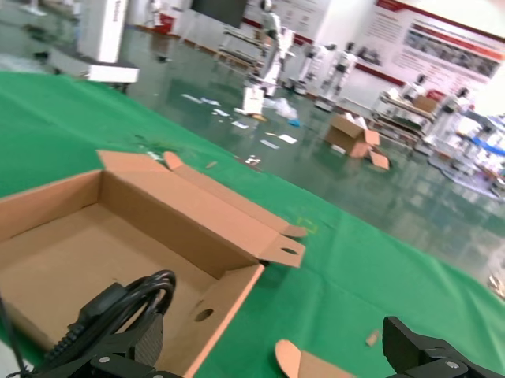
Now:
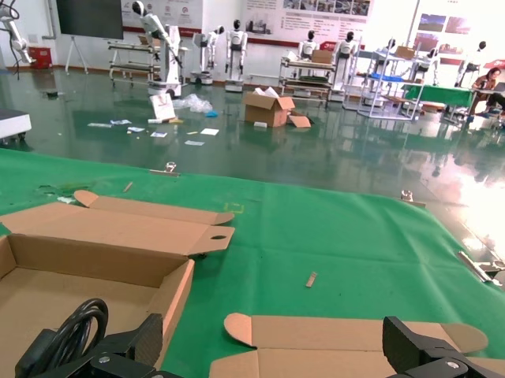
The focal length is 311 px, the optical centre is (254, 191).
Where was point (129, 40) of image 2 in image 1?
[244, 31]
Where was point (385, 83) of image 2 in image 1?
[483, 151]
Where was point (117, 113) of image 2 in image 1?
[209, 92]
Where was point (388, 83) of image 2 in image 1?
[487, 153]
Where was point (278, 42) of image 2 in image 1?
[384, 75]
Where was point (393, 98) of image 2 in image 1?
[487, 171]
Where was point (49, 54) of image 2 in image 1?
[171, 23]
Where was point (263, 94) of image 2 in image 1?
[351, 121]
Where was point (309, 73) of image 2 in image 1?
[405, 116]
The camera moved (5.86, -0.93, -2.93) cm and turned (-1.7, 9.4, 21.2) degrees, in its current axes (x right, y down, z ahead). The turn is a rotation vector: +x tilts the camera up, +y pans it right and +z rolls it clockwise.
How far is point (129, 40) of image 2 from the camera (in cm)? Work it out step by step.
In image 1: (244, 31)
Lens distortion: small
With the camera's turn undone = (244, 31) rotated by (1.7, -9.4, -21.2) degrees = (130, 38)
Disparity in y = 38 - 40 = -2 px, too small to triangulate
Depth by eye ~ 602.9 cm
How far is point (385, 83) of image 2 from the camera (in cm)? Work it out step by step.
In image 1: (483, 151)
Lens distortion: small
With the camera's turn undone = (483, 151) rotated by (1.7, -9.4, -21.2) degrees = (387, 81)
Disparity in x = 387 - 385 = 2 px, too small to triangulate
Depth by eye ~ 541.5 cm
